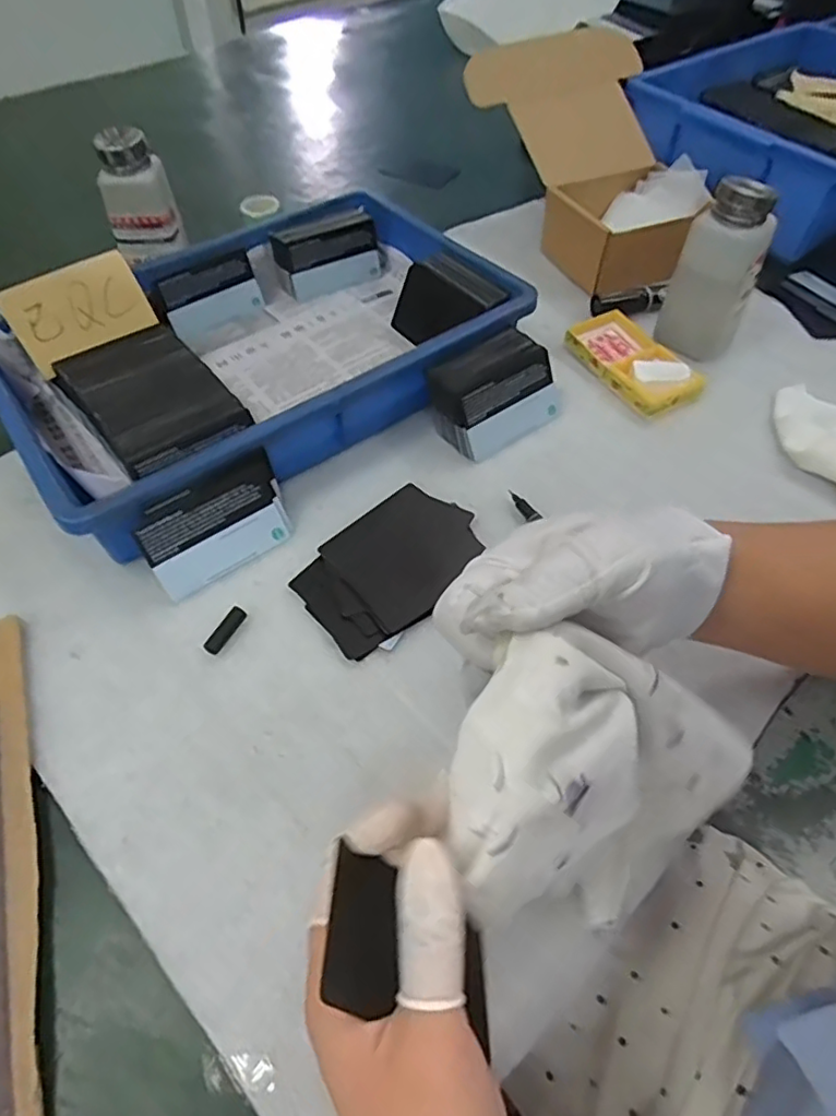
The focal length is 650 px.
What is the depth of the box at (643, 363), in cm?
52.5
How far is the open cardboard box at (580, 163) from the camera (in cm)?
61.0
